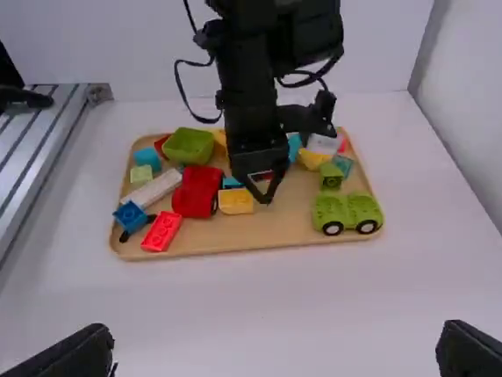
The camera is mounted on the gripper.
Operator: Using column numbers that increase to the right, is the column of the green car at x=339, y=213 the smaller number compared with the blue block at x=130, y=215?
Robot: No.
Operator: A tool is carried from the green car at x=339, y=213 straight over to the blue block at x=130, y=215. Does it head left or right in the picture?
Robot: Left.
